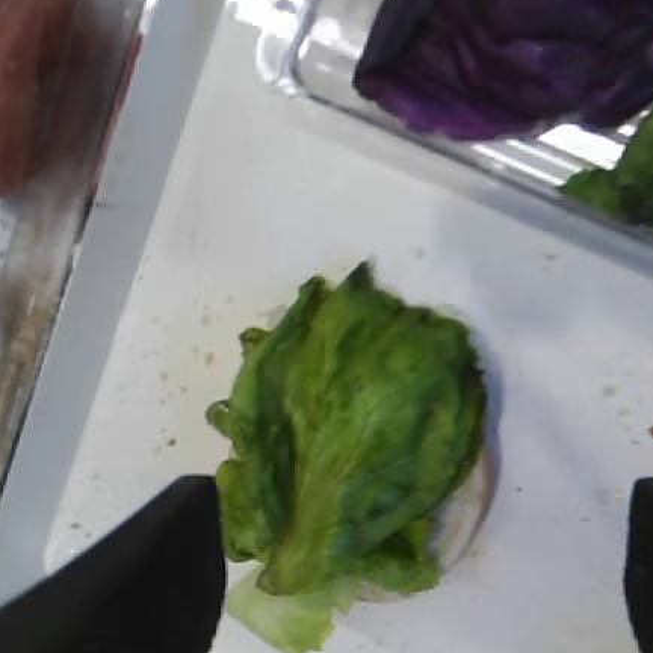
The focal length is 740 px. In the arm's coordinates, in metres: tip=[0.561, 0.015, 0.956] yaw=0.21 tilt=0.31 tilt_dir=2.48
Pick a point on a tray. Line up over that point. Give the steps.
Tray: at (628, 375)
Where the gripper would land: (501, 374)
Error right in the picture ≈ 0.041 m
Error up in the picture ≈ 0.001 m
Picture right, in the arm's axes = (cos(yaw), sin(yaw)) = (cos(0.21), sin(0.21)) = (0.978, 0.208)
Picture up, in the arm's axes = (-sin(yaw), cos(yaw)) = (-0.208, 0.978)
Move = error right × picture right + error up × picture up = 0.041 × (0.978, 0.208) + 0.001 × (-0.208, 0.978) = (0.040, 0.010) m
Target = tip + move = (0.561, 0.015) + (0.040, 0.010) = (0.601, 0.025) m
Distance to move = √(0.040² + 0.010²) = 0.041 m
Lined up to begin with (within 0.02 m)? 0.041 ≥ 0.02, so no
